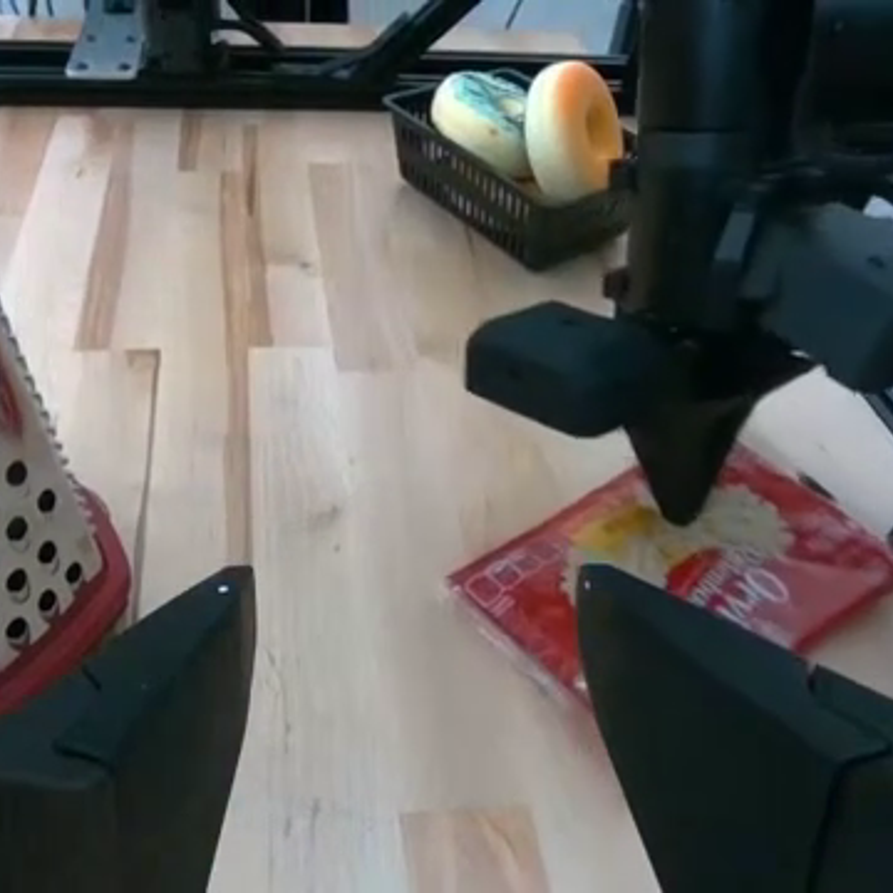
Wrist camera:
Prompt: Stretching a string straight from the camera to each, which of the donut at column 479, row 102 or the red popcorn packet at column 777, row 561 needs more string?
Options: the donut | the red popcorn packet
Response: the donut

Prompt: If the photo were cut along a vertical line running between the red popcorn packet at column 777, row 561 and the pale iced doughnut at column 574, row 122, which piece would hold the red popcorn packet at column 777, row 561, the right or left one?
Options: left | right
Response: right

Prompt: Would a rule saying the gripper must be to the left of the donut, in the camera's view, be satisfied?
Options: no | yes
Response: yes

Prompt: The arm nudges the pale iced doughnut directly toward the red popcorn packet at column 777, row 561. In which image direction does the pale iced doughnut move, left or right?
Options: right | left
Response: right

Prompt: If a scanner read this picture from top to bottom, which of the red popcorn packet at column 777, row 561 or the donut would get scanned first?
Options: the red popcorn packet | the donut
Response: the donut

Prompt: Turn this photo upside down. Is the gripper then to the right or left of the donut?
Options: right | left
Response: right

